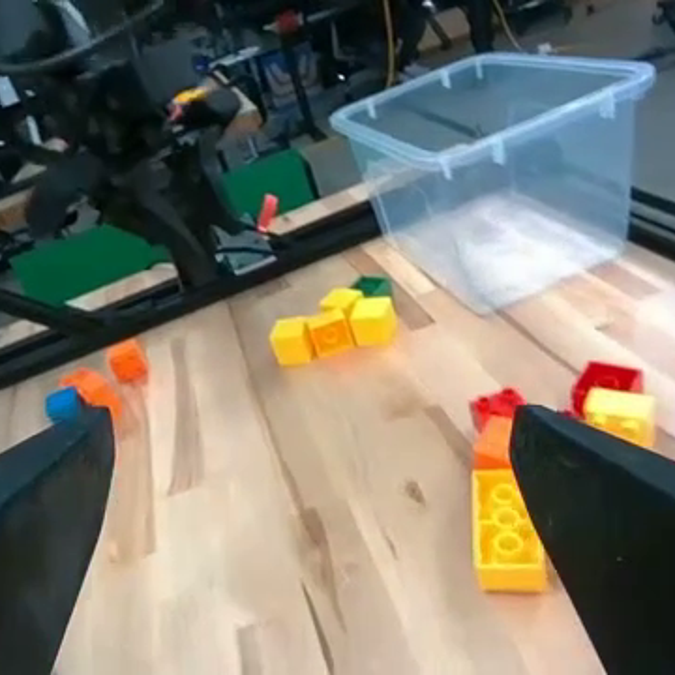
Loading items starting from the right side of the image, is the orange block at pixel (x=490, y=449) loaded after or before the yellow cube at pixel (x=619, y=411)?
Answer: after
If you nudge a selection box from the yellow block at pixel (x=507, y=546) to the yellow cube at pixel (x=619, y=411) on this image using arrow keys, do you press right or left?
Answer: right
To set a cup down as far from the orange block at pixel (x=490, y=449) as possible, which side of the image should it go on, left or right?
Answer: left
